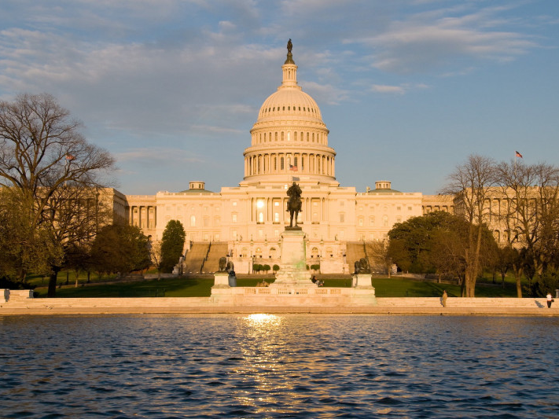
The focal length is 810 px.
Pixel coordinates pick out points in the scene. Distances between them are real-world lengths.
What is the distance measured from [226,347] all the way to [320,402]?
1057cm

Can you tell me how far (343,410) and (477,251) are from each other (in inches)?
1739

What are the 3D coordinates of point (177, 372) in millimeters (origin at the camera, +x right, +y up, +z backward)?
(-3062, -4877, -24196)

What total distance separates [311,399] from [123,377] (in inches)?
242

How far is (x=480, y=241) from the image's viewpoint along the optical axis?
68.3m

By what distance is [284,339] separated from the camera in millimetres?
32376

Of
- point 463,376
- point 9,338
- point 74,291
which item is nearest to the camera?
point 463,376

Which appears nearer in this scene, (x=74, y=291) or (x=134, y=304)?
(x=134, y=304)

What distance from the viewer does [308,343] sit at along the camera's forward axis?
102 ft

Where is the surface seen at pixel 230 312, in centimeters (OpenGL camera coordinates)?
(-286, -604, -4731)

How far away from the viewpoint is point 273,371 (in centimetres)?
2451

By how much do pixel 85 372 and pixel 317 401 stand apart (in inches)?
316

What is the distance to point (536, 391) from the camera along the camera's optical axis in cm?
2126

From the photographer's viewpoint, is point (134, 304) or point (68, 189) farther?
point (68, 189)

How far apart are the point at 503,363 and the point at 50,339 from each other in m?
17.6

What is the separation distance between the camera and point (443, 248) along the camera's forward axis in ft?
237

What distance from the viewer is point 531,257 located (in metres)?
62.9

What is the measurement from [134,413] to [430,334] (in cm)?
1890

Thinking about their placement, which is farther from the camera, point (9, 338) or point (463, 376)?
point (9, 338)

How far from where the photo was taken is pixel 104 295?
6795 centimetres

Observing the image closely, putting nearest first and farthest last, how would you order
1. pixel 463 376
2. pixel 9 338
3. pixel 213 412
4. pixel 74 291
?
pixel 213 412 < pixel 463 376 < pixel 9 338 < pixel 74 291

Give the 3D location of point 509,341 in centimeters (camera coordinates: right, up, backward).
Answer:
(920, -528, -3203)

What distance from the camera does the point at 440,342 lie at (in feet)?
104
